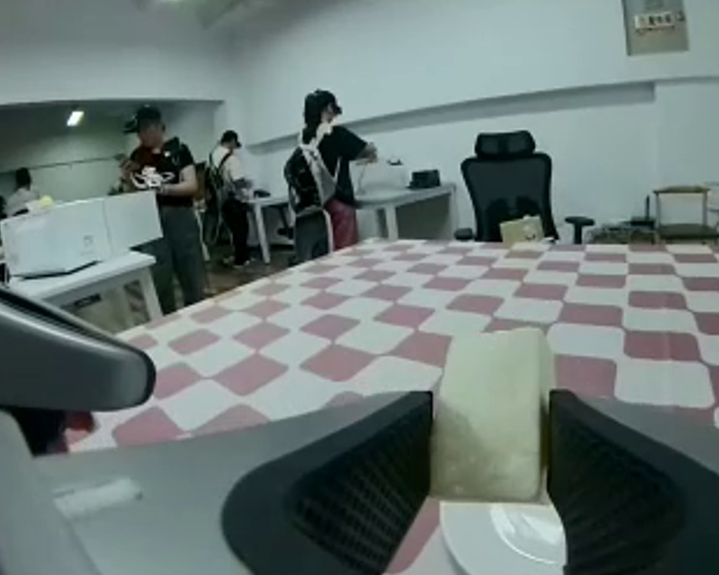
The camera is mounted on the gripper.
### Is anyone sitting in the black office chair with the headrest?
No, nobody is sitting in the black office chair.

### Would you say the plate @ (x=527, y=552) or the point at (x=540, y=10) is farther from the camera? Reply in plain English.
The point at (x=540, y=10), I'd say.

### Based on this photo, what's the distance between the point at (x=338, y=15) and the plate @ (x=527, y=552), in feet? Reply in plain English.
Estimated: 13.6 feet.

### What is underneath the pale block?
A white plate

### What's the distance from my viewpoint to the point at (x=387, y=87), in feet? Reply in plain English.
Close to 9.9 feet.

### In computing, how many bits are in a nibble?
Four bits

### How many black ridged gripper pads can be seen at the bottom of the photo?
Two

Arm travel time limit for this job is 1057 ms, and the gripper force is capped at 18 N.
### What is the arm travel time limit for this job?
1057 ms

